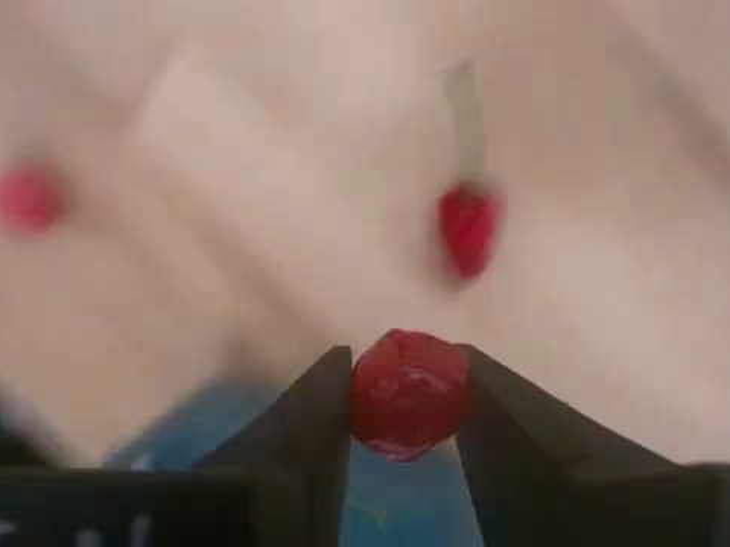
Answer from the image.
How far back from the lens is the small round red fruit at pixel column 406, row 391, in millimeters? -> 85 mm
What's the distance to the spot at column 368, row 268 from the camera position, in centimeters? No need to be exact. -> 19 cm
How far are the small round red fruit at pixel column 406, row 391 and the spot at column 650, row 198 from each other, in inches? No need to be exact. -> 4 in
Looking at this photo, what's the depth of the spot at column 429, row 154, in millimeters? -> 162 mm
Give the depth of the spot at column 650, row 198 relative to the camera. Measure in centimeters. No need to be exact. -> 15 cm
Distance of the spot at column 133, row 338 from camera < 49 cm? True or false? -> True
